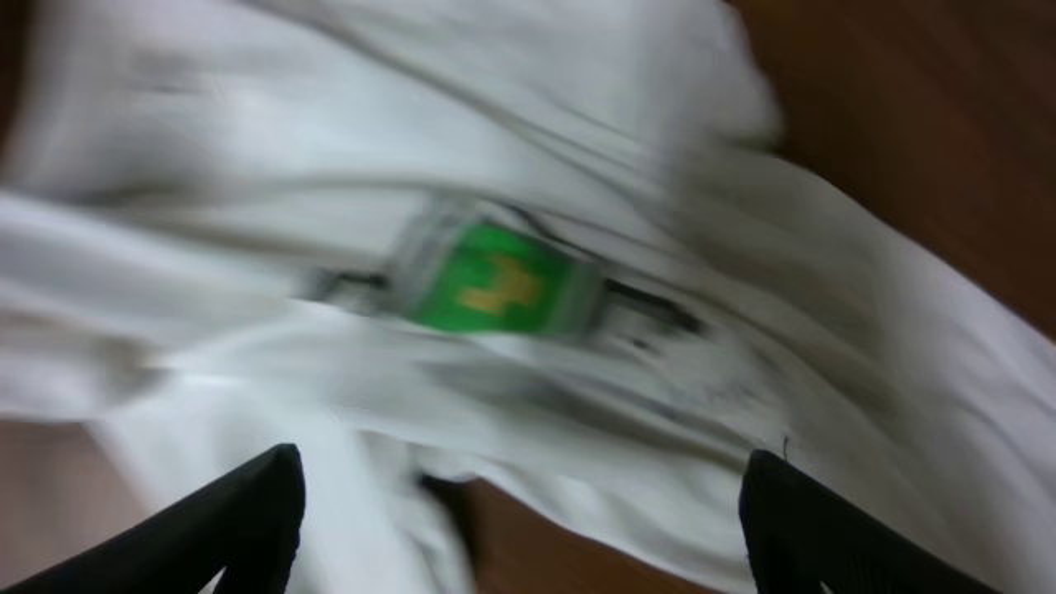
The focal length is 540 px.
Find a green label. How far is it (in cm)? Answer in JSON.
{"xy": [497, 291], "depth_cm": 22.4}
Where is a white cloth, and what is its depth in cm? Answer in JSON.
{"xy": [248, 131], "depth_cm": 23.5}
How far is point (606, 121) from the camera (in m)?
0.26
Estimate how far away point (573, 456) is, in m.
0.24
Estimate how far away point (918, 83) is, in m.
0.29
